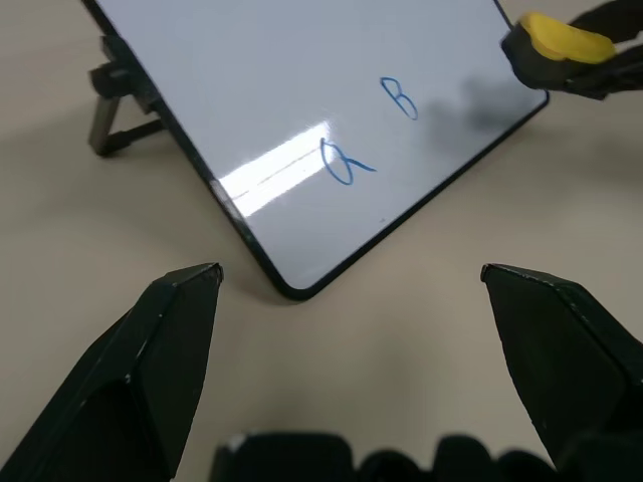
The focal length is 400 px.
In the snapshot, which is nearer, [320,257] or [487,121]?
[320,257]

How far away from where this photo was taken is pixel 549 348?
7.5 cm

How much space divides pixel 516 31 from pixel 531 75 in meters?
0.023

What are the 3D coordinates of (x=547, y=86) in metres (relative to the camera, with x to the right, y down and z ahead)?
(0.119, -0.082, 0.205)

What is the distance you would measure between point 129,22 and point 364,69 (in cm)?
12.1

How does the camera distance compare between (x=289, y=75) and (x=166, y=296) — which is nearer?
(x=166, y=296)

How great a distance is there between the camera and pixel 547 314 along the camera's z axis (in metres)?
0.076

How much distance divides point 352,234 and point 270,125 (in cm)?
6.6

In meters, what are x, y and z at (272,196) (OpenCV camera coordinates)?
(-0.022, -0.021, 0.183)

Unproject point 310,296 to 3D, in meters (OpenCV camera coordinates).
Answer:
(-0.005, 0.025, 0.183)

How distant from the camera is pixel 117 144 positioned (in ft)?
0.739

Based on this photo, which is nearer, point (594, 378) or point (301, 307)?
point (594, 378)

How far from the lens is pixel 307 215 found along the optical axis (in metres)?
0.189

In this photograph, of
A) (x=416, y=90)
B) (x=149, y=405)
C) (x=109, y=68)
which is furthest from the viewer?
(x=416, y=90)

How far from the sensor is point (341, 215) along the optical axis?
0.197 meters

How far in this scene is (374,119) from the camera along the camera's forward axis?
22.1cm

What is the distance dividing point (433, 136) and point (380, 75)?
4.8cm

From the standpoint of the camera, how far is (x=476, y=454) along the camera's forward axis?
0.186ft

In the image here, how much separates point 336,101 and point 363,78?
0.027 meters

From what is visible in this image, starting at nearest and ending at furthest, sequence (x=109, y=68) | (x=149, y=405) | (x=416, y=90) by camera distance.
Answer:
(x=149, y=405) → (x=109, y=68) → (x=416, y=90)

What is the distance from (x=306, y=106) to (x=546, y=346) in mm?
161

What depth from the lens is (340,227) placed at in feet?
0.640

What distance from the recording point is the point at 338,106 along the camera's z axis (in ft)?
0.690
